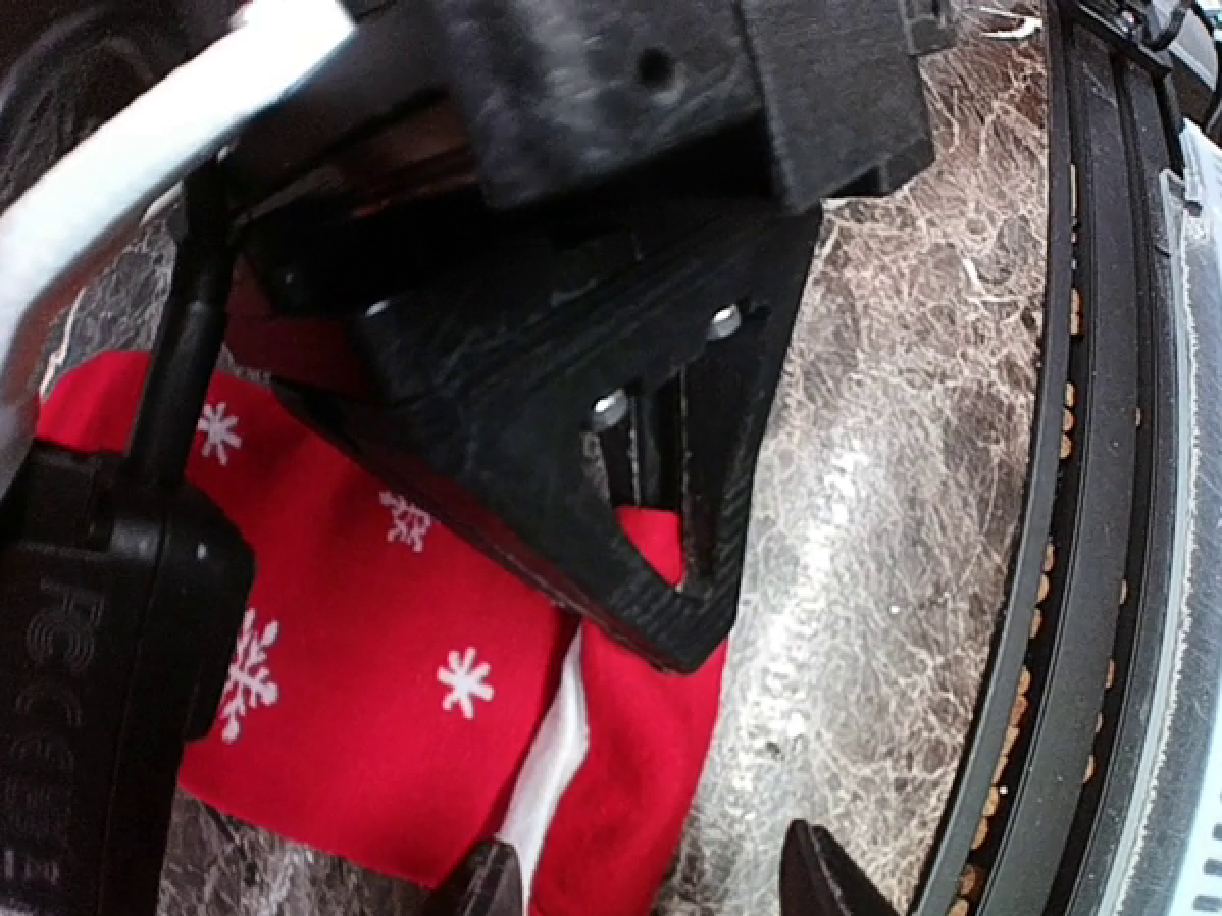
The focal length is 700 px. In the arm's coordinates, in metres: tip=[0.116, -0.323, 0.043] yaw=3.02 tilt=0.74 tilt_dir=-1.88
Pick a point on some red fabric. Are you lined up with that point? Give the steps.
Red fabric: pixel (392, 684)
Going straight down, the gripper lands at: (638, 843)
Offset right in the image ≈ -0.041 m
Offset up in the image ≈ 0.026 m
Image right, in the arm's axes = (cos(yaw), sin(yaw)) = (cos(3.02), sin(3.02)) = (-0.993, 0.121)
Image up, in the arm's axes = (-sin(yaw), cos(yaw)) = (-0.121, -0.993)
Move = offset right × image right + offset up × image up = -0.041 × (-0.993, 0.121) + 0.026 × (-0.121, -0.993) = (0.038, -0.031) m
New position = tip + move = (0.116, -0.323) + (0.038, -0.031) = (0.154, -0.354) m
Distance to move = √(0.038² + (-0.031)²) = 0.049 m
Lined up (within 0.02 m)? 0.049 ≥ 0.02, so no
